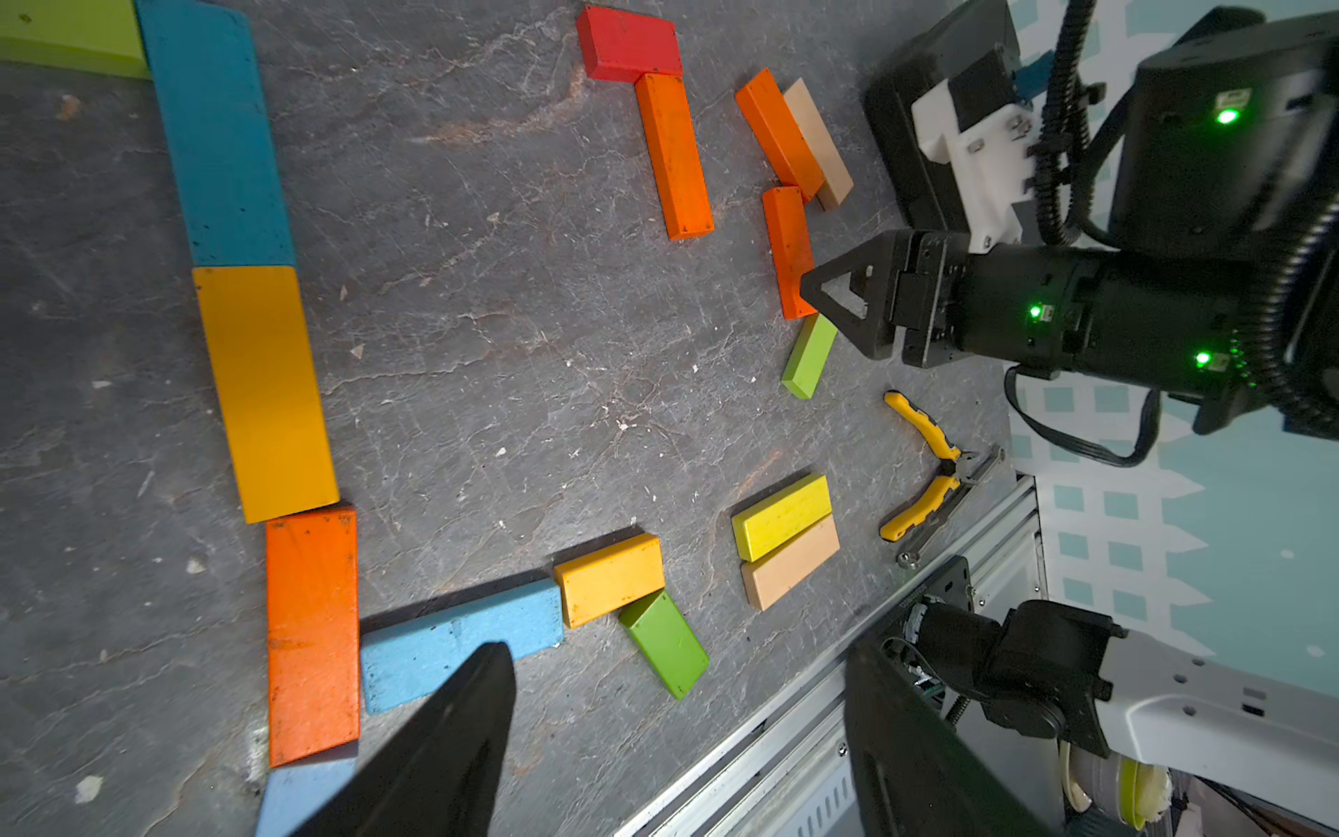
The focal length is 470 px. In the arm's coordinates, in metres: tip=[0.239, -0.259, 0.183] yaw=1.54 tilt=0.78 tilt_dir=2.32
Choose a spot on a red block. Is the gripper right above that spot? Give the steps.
Red block: pixel (630, 44)
Going straight down, the gripper lands at: (480, 529)
Error right in the picture: about 0.074 m
Error up in the picture: about 0.254 m
Picture right, in the arm's axes = (cos(yaw), sin(yaw)) = (cos(1.54), sin(1.54)) = (0.031, 1.000)
Picture up, in the arm's axes = (-sin(yaw), cos(yaw)) = (-1.000, 0.031)
Move = error right * picture right + error up * picture up = 0.074 * (0.031, 1.000) + 0.254 * (-1.000, 0.031) = (-0.252, 0.082) m
Goal = tip + move = (0.239, -0.259) + (-0.252, 0.082) = (-0.013, -0.177) m
Distance to move = sqrt((-0.252)^2 + 0.082^2) = 0.265 m
Lined up (within 0.02 m)? 0.265 >= 0.02, so no
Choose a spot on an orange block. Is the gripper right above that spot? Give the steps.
Orange block: pixel (314, 538)
Going straight down, the gripper lands at: (480, 529)
Error right in the picture: about -0.065 m
Error up in the picture: about 0.006 m
Picture right, in the arm's axes = (cos(yaw), sin(yaw)) = (cos(1.54), sin(1.54)) = (0.031, 1.000)
Picture up, in the arm's axes = (-sin(yaw), cos(yaw)) = (-1.000, 0.031)
Move = error right * picture right + error up * picture up = -0.065 * (0.031, 1.000) + 0.006 * (-1.000, 0.031) = (-0.008, -0.065) m
Goal = tip + move = (0.239, -0.259) + (-0.008, -0.065) = (0.231, -0.324) m
Distance to move = sqrt((-0.008)^2 + (-0.065)^2) = 0.065 m
Lined up (within 0.02 m)? 0.065 >= 0.02, so no
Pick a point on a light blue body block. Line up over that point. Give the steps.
Light blue body block: pixel (415, 652)
Going straight down, the gripper lands at: (480, 529)
Error right in the picture: about -0.029 m
Error up in the picture: about -0.045 m
Picture right, in the arm's axes = (cos(yaw), sin(yaw)) = (cos(1.54), sin(1.54)) = (0.031, 1.000)
Picture up, in the arm's axes = (-sin(yaw), cos(yaw)) = (-1.000, 0.031)
Move = error right * picture right + error up * picture up = -0.029 * (0.031, 1.000) + (-0.045) * (-1.000, 0.031) = (0.044, -0.030) m
Goal = tip + move = (0.239, -0.259) + (0.044, -0.030) = (0.283, -0.289) m
Distance to move = sqrt(0.044^2 + (-0.030)^2) = 0.053 m
Already lined up (within 0.02 m)? 0.053 >= 0.02, so no
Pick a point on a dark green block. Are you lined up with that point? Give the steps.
Dark green block: pixel (653, 620)
Going straight down, the gripper lands at: (480, 529)
Error right in the picture: about 0.093 m
Error up in the picture: about -0.057 m
Picture right, in the arm's axes = (cos(yaw), sin(yaw)) = (cos(1.54), sin(1.54)) = (0.031, 1.000)
Picture up, in the arm's axes = (-sin(yaw), cos(yaw)) = (-1.000, 0.031)
Move = error right * picture right + error up * picture up = 0.093 * (0.031, 1.000) + (-0.057) * (-1.000, 0.031) = (0.060, 0.091) m
Goal = tip + move = (0.239, -0.259) + (0.060, 0.091) = (0.299, -0.168) m
Distance to move = sqrt(0.060^2 + 0.091^2) = 0.109 m
Lined up (within 0.02 m)? 0.109 >= 0.02, so no
